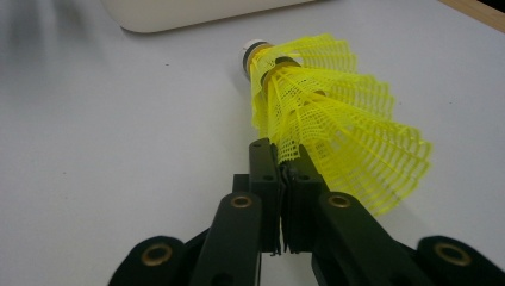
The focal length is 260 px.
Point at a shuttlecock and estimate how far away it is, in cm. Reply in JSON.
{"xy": [323, 105], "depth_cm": 11.9}
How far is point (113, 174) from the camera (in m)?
0.141
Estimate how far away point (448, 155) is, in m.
0.156
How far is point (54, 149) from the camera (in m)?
0.149
